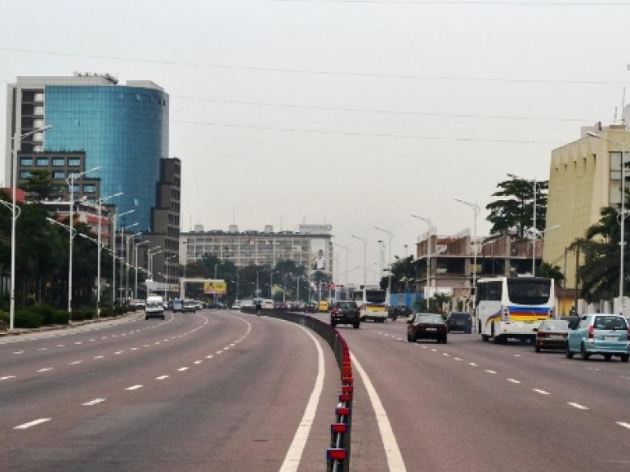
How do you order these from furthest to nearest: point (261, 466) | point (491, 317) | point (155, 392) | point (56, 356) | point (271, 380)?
point (491, 317) → point (56, 356) → point (271, 380) → point (155, 392) → point (261, 466)

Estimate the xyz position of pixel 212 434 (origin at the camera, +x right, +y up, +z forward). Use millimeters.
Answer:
(-1351, -2600, 18672)

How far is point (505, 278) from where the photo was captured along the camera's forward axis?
66.0m

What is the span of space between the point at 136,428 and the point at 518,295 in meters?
47.1

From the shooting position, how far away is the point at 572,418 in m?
22.5

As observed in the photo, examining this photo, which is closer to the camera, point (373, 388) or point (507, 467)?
point (507, 467)

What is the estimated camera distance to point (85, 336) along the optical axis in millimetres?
70802

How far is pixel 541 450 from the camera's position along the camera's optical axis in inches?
678

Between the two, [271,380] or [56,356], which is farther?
[56,356]

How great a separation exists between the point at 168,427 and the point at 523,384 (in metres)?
14.8

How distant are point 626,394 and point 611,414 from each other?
6.34 metres

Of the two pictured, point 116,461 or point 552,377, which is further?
point 552,377

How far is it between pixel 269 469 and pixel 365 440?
3.74 metres

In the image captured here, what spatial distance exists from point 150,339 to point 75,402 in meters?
43.1

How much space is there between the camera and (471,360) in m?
46.8

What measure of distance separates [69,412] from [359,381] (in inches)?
464

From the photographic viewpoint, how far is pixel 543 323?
191 feet

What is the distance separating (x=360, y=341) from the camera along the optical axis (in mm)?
65844

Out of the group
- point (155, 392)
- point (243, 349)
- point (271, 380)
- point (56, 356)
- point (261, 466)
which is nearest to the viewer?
point (261, 466)

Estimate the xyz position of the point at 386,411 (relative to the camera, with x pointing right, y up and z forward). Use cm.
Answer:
(118, -288, 2330)

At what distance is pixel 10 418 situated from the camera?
68.4ft

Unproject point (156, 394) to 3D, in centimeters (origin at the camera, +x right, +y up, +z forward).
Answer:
(-302, -301, 2709)

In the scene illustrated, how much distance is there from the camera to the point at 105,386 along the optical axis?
2939cm
